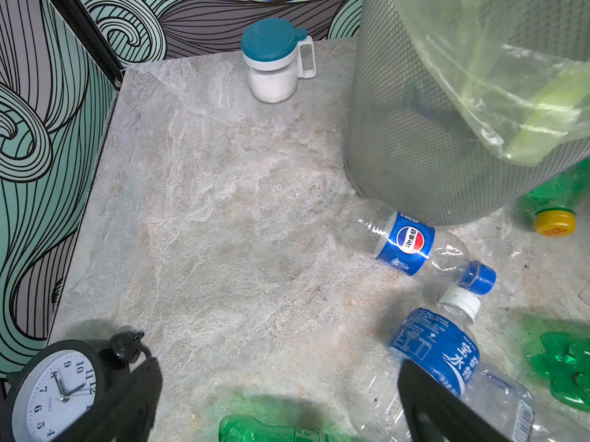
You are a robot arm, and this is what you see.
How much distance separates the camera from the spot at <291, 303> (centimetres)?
29.7 centimetres
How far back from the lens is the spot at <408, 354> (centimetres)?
22.7 centimetres
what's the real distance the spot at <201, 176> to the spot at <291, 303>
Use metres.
0.223 metres
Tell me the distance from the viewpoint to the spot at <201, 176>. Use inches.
14.7 inches
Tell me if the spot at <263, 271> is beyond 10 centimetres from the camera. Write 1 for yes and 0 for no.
1
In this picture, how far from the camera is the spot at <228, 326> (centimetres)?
28.8 centimetres
